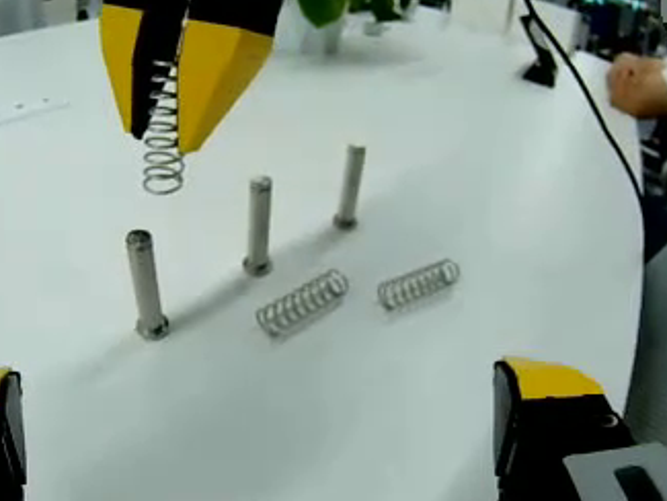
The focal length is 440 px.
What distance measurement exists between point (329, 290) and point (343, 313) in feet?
0.05

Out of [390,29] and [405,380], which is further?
[390,29]

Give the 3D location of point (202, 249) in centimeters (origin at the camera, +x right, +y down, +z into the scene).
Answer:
(-8.1, 0.0, 26.2)

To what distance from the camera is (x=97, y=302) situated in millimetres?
211

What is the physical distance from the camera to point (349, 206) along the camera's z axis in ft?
0.96

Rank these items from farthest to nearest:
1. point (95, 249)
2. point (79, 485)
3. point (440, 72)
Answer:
1. point (440, 72)
2. point (95, 249)
3. point (79, 485)

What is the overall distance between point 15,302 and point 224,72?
18.2 centimetres

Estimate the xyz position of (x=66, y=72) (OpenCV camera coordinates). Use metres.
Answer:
(-0.381, -0.248, 0.502)

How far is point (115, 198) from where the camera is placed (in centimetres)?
28.9

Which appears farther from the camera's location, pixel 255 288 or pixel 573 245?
pixel 573 245

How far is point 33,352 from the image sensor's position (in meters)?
0.17

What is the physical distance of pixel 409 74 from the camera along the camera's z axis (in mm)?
657

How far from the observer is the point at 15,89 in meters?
0.44

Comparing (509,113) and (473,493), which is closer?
(473,493)

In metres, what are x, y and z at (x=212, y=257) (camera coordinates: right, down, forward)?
(-0.073, 0.005, 0.258)

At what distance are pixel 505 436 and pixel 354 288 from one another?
0.17 metres

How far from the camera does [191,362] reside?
19.6 centimetres

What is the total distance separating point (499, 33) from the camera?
1240 mm

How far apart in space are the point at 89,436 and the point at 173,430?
37 millimetres

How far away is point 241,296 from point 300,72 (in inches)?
17.87

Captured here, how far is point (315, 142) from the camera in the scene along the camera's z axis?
1.326 ft

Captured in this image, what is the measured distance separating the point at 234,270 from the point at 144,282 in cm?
7.8

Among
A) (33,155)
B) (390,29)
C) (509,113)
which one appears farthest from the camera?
(390,29)
